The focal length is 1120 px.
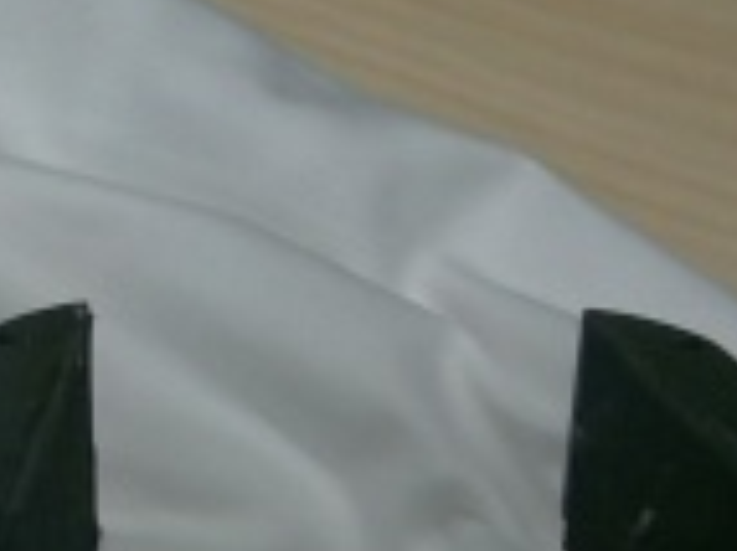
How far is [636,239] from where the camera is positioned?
0.646 ft

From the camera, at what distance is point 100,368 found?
0.176 meters

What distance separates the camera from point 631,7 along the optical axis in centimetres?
23.0

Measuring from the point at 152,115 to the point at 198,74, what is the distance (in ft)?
0.044

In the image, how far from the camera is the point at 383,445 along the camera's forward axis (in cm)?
17.2

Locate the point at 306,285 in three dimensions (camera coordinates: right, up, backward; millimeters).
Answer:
(-11, -2, -188)

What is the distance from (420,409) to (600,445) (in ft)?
0.263

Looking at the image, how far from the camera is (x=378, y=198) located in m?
0.199

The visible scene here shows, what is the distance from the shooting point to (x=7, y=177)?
0.641 ft

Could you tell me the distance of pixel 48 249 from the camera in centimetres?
18.8

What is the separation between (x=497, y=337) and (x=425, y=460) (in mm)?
25

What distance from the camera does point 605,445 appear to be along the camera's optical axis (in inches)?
3.80

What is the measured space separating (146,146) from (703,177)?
0.099m

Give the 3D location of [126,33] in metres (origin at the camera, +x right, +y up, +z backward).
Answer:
(-0.048, 0.047, -0.217)

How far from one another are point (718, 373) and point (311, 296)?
103mm

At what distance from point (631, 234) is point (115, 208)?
8.8 cm

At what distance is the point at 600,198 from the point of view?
0.203 m

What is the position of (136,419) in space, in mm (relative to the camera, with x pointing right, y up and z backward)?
(-36, -23, -172)
